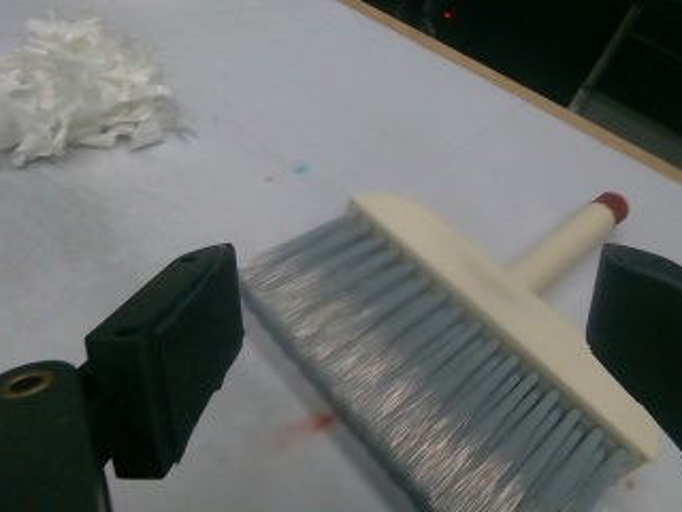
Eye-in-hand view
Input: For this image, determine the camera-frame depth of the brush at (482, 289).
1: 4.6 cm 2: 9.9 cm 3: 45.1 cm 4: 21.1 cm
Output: 4
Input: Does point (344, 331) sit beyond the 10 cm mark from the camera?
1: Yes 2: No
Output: 1
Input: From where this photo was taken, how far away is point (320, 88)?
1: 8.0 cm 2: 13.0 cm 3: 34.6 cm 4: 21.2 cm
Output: 3
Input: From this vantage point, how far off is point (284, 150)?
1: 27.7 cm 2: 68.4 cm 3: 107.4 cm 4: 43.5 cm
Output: 1
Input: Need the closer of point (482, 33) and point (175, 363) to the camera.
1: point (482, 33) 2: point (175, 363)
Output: 2
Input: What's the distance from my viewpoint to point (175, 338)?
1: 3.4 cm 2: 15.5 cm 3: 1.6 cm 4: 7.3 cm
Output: 4
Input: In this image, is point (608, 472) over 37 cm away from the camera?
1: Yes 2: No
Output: 2
